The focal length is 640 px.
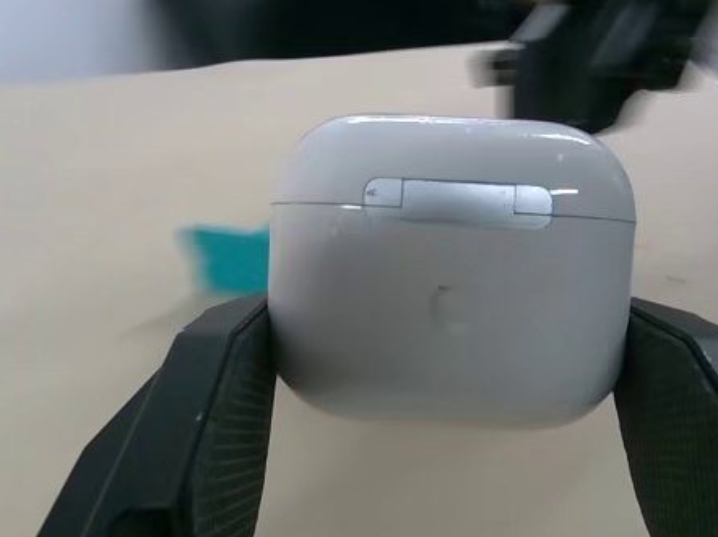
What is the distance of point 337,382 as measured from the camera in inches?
3.50

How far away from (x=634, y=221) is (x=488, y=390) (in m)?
0.03

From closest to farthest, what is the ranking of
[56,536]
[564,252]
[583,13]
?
[56,536]
[564,252]
[583,13]

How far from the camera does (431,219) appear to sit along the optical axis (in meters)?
0.09

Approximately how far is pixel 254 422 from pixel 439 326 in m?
0.03

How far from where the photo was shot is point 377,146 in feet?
0.28

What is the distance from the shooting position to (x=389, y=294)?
0.285ft

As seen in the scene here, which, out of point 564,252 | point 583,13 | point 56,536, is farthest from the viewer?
point 583,13

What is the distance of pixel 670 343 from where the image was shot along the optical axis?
7.9 centimetres

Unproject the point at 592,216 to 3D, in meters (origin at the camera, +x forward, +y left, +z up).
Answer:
(0.084, -0.031, 0.007)

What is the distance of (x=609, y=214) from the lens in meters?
0.09

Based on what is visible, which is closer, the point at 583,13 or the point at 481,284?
the point at 481,284

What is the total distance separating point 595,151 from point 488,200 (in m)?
0.02

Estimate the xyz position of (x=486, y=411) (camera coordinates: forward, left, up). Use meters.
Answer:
(0.088, -0.018, -0.020)

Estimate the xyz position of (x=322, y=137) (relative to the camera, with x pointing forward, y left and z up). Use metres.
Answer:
(0.091, 0.005, 0.019)

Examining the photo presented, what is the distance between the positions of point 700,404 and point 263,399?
0.06 metres

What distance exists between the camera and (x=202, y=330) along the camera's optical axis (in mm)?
86

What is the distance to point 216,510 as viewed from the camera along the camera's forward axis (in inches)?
2.63

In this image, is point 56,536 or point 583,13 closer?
point 56,536

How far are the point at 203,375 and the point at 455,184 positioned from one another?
40 mm

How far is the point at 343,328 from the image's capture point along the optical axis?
0.09m

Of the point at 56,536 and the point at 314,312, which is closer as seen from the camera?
the point at 56,536
